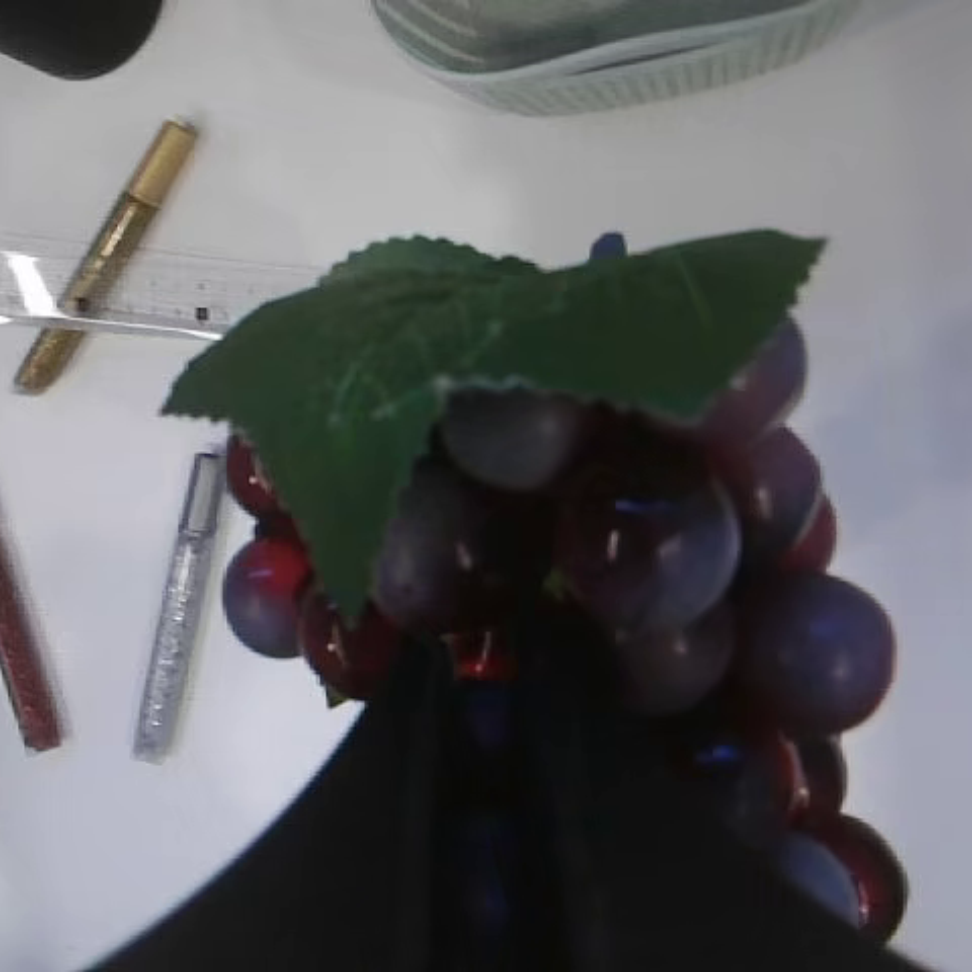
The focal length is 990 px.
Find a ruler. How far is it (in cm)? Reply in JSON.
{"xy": [173, 294], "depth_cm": 40.2}
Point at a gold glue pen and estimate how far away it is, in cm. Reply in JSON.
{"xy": [118, 237], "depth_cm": 39.8}
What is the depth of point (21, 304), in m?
0.409
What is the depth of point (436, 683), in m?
0.100
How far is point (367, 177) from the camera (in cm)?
38.0
